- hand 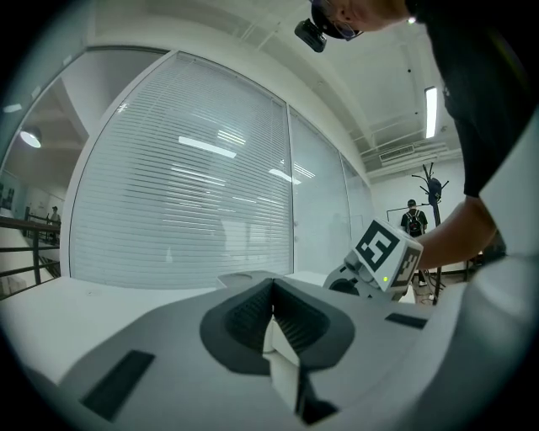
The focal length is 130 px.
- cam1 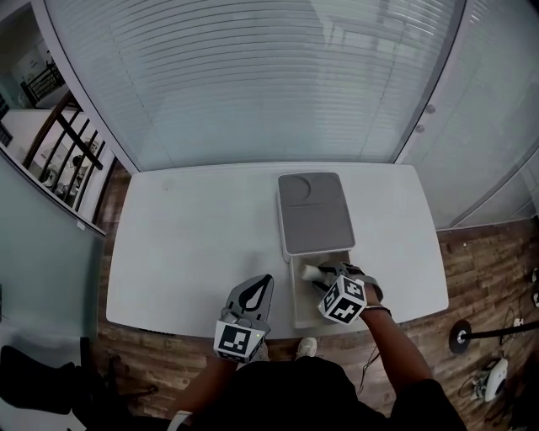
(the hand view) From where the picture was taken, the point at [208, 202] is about 53 cm away.
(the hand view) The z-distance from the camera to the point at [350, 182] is 172 cm.
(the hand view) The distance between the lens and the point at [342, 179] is 148 cm.
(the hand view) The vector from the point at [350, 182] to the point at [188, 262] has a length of 215 cm.
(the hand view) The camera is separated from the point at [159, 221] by 39 cm.
